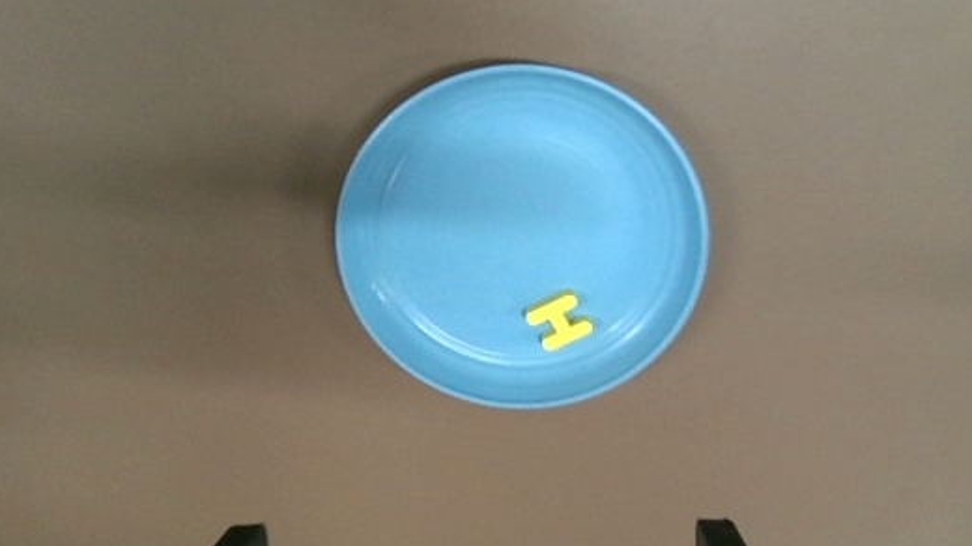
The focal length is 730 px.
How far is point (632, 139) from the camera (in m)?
0.374
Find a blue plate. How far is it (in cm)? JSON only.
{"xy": [522, 214], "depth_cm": 39.7}
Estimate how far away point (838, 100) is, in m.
0.377
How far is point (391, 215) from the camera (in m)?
0.392
